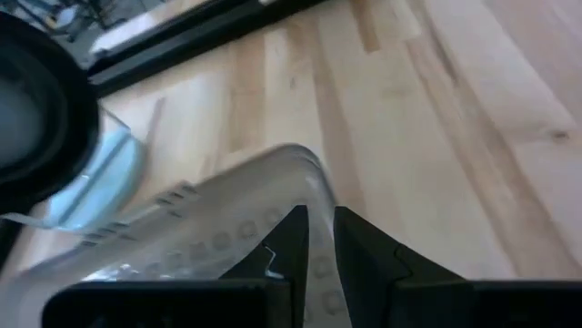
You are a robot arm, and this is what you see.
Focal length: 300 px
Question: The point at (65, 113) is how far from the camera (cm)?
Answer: The point at (65, 113) sits about 19.5 cm away.

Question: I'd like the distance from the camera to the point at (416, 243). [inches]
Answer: Maybe 5.9 in.

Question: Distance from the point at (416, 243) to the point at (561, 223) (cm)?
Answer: approx 6.2 cm

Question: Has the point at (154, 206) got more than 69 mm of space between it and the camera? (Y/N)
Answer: Y

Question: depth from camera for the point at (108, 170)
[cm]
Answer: That's 26.6 cm.

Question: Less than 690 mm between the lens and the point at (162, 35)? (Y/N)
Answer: Y

